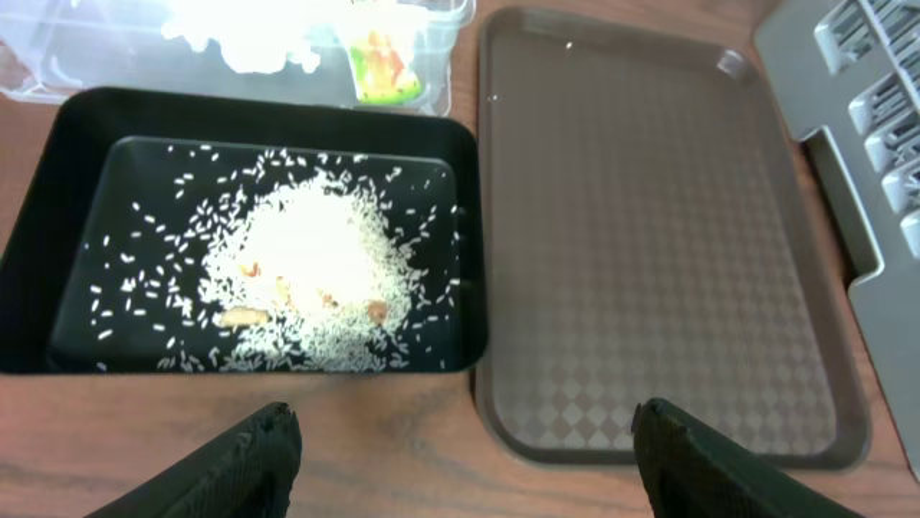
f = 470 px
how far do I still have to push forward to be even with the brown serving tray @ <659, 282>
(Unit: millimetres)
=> 253
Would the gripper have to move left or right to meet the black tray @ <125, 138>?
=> left
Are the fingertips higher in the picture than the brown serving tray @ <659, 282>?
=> no
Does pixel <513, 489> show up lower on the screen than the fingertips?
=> yes
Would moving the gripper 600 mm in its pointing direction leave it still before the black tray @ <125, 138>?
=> no
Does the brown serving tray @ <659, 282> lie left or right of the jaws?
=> right
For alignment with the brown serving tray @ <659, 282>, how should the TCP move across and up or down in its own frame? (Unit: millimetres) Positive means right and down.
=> (155, 106)
